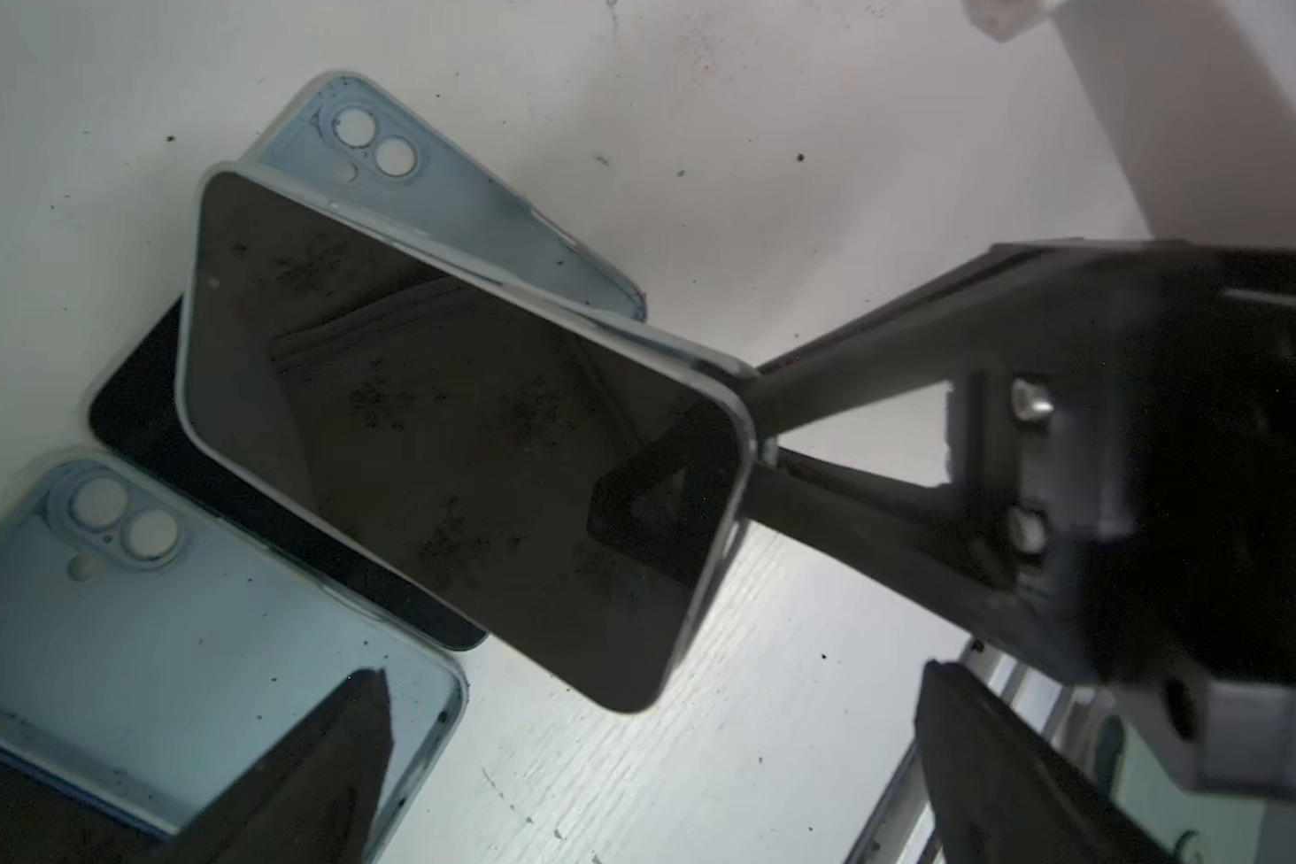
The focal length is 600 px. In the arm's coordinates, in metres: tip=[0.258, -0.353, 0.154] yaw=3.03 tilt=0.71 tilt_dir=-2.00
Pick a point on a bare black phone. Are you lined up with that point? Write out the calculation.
Bare black phone: pixel (135, 406)
Where the gripper would land if lowered straight down: (557, 579)
Gap right in the image ≈ -0.139 m
Gap up in the image ≈ 0.058 m
Image right, in the arm's axes = (cos(yaw), sin(yaw)) = (cos(3.03), sin(3.03)) = (-0.994, 0.111)
Image up, in the arm's axes = (-sin(yaw), cos(yaw)) = (-0.111, -0.994)
Move = gap right * image right + gap up * image up = -0.139 * (-0.994, 0.111) + 0.058 * (-0.111, -0.994) = (0.132, -0.073) m
Target = tip + move = (0.258, -0.353) + (0.132, -0.073) = (0.390, -0.426) m
Distance to move = sqrt(0.132^2 + (-0.073)^2) = 0.151 m
Lined up (within 0.02 m)? 0.151 >= 0.02, so no
